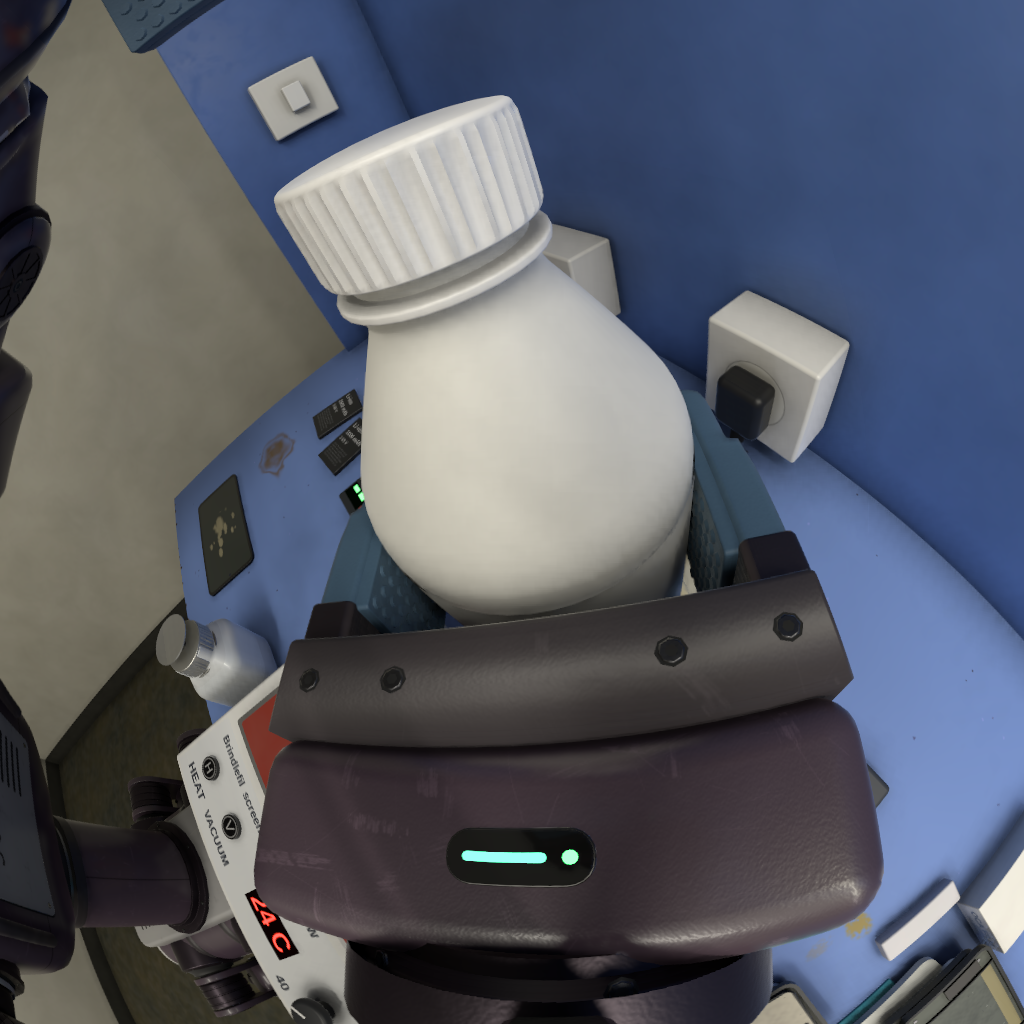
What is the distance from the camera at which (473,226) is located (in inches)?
1.72

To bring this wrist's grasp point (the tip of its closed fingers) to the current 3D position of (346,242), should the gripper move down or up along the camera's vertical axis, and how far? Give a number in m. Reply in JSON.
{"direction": "up", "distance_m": 0.018}

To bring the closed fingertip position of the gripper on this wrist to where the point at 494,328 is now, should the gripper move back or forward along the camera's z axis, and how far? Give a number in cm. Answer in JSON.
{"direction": "back", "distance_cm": 7.4}

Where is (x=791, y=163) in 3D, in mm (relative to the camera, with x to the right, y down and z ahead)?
(154, -191, 163)

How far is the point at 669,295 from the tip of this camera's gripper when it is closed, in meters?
0.293

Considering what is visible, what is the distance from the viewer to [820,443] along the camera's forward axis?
0.975ft

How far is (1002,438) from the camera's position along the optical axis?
146mm

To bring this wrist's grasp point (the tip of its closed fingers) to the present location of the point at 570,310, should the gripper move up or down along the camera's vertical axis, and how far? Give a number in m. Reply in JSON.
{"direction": "up", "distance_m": 0.017}

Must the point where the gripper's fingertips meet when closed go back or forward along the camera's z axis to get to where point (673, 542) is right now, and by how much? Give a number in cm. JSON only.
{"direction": "back", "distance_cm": 4.6}

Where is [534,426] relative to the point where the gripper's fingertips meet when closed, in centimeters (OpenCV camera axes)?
(-0.7, 0.0, -6.9)

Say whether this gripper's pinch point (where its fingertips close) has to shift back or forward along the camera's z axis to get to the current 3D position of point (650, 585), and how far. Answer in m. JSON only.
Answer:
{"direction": "back", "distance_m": 0.042}

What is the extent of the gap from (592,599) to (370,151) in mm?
74

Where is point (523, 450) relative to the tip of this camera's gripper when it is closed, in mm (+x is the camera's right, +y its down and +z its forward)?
(-8, 4, -68)

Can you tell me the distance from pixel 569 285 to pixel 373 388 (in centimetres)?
3.5

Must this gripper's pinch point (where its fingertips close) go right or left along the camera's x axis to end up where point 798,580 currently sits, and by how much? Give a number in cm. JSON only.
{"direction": "right", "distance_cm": 3.4}

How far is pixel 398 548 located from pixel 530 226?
5.7cm

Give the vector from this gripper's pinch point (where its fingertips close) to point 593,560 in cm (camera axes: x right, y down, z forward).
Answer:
(0.3, 2.0, -6.0)

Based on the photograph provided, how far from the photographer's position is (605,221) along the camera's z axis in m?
0.327

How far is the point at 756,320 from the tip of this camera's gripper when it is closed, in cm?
21.3

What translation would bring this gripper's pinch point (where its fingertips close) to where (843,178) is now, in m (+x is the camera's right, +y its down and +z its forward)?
(0.162, -0.161, 0.014)
